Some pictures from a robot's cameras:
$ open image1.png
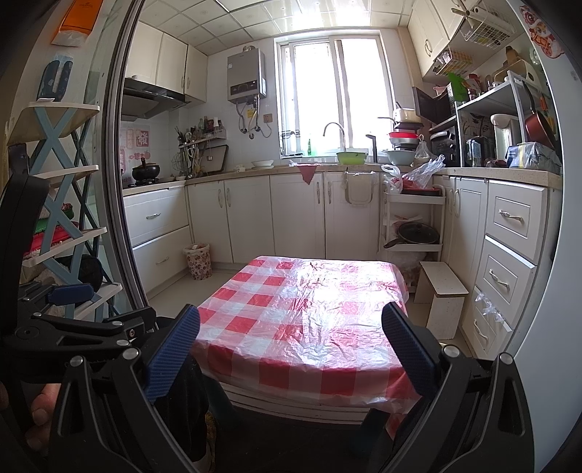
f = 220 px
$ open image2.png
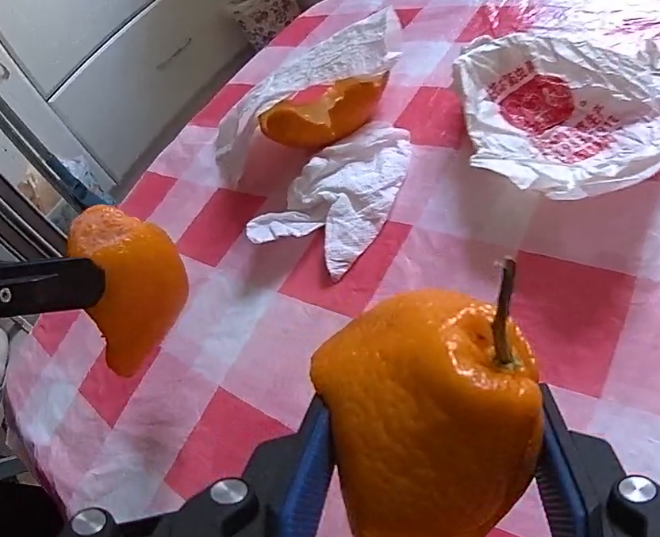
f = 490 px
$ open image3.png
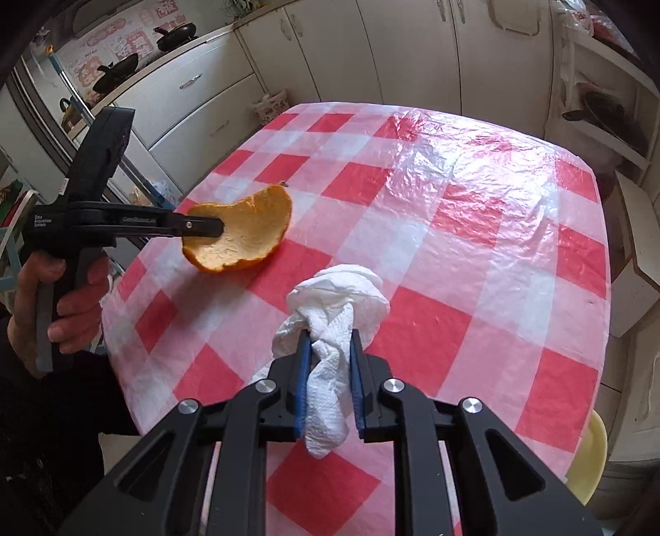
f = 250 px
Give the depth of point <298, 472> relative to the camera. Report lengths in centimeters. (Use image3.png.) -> 11.9
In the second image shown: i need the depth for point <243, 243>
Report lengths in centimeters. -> 29.1
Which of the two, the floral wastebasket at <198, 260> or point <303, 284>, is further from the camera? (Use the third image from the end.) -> floral wastebasket at <198, 260>
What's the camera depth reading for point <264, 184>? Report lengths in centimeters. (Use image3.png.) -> 27.8
